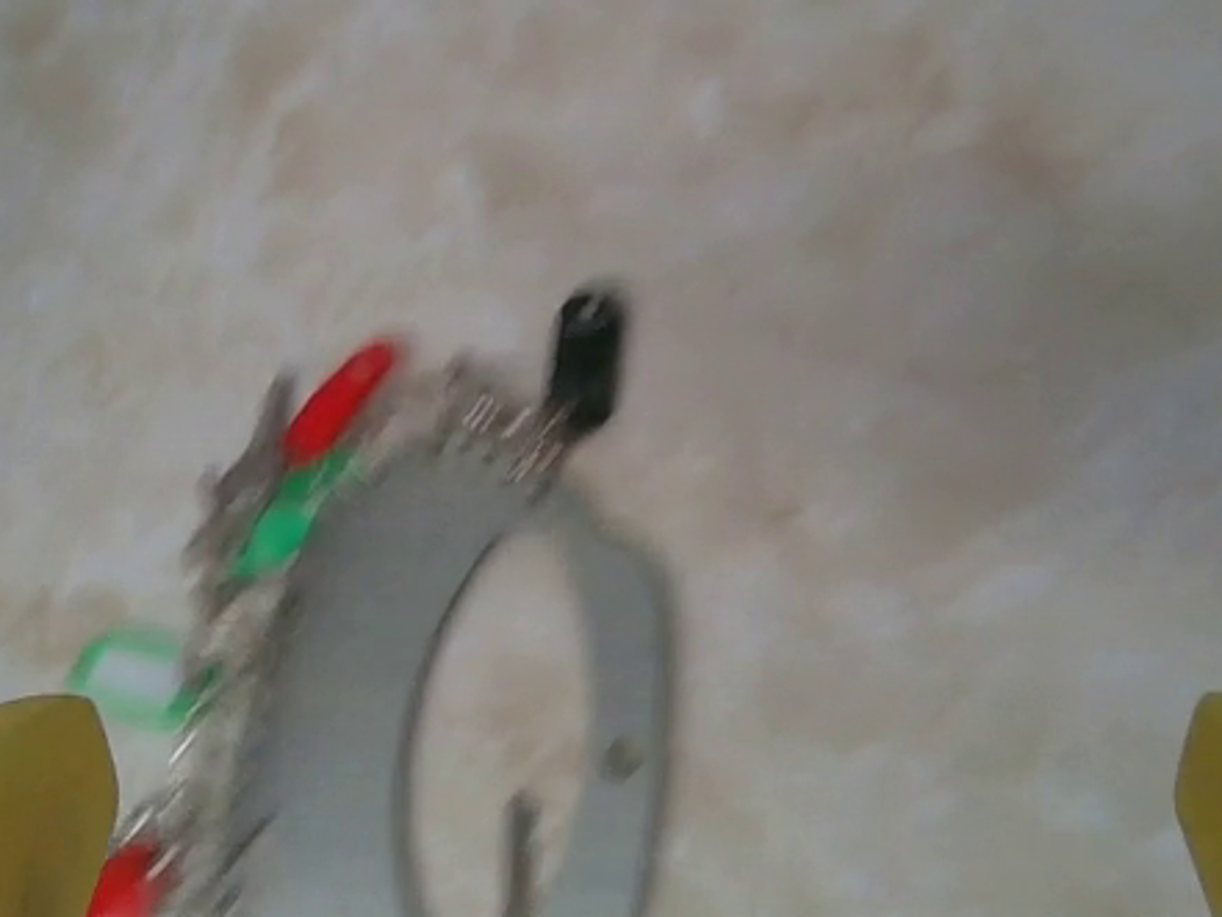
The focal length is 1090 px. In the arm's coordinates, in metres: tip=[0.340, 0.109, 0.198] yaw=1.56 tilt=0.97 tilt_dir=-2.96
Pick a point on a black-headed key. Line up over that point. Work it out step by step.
Black-headed key: at (583, 353)
Spot straight below the gripper: (852, 856)
Offset right in the image ≈ -0.067 m
Offset up in the image ≈ 0.138 m
Image right, in the arm's axes = (cos(yaw), sin(yaw)) = (cos(1.56), sin(1.56)) = (0.011, 1.000)
Image up, in the arm's axes = (-sin(yaw), cos(yaw)) = (-1.000, 0.011)
Move = offset right * image right + offset up * image up = -0.067 * (0.011, 1.000) + 0.138 * (-1.000, 0.011) = (-0.139, -0.065) m
New position = tip + move = (0.340, 0.109) + (-0.139, -0.065) = (0.201, 0.044) m
Length of the move = sqrt((-0.139)^2 + (-0.065)^2) = 0.153 m
Lined up before the move (within 0.02 m)? 0.153 >= 0.02, so no
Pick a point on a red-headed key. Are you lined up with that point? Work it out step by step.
Red-headed key: at (342, 400)
Spot straight below the gripper: (852, 856)
Offset right in the image ≈ -0.142 m
Offset up in the image ≈ 0.128 m
Image right, in the arm's axes = (cos(yaw), sin(yaw)) = (cos(1.56), sin(1.56)) = (0.011, 1.000)
Image up, in the arm's axes = (-sin(yaw), cos(yaw)) = (-1.000, 0.011)
Move = offset right * image right + offset up * image up = -0.142 * (0.011, 1.000) + 0.128 * (-1.000, 0.011) = (-0.130, -0.141) m
New position = tip + move = (0.340, 0.109) + (-0.130, -0.141) = (0.210, -0.032) m
Length of the move = sqrt((-0.130)^2 + (-0.141)^2) = 0.192 m
Lined up (within 0.02 m)? 0.192 >= 0.02, so no
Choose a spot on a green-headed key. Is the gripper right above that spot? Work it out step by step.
Green-headed key: at (281, 530)
Spot straight below the gripper: (852, 856)
Offset right in the image ≈ -0.163 m
Offset up in the image ≈ 0.091 m
Image right, in the arm's axes = (cos(yaw), sin(yaw)) = (cos(1.56), sin(1.56)) = (0.011, 1.000)
Image up, in the arm's axes = (-sin(yaw), cos(yaw)) = (-1.000, 0.011)
Move = offset right * image right + offset up * image up = -0.163 * (0.011, 1.000) + 0.091 * (-1.000, 0.011) = (-0.093, -0.162) m
New position = tip + move = (0.340, 0.109) + (-0.093, -0.162) = (0.247, -0.053) m
Length of the move = sqrt((-0.093)^2 + (-0.162)^2) = 0.187 m
Lined up (within 0.02 m)? 0.187 >= 0.02, so no
